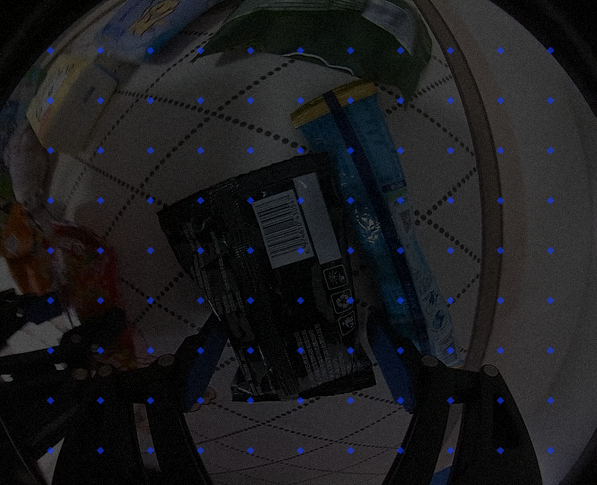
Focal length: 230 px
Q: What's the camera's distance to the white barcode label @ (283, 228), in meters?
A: Approximately 0.081 m.
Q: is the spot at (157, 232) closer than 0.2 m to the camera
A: Yep
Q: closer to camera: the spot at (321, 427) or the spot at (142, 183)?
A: The closer one is the spot at (142, 183).
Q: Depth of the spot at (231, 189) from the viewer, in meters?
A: Maybe 0.078 m.
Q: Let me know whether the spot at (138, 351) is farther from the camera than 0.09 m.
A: Yep
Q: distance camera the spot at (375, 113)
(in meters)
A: About 0.079 m.
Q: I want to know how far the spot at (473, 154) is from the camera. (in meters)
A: Depth: 0.088 m.
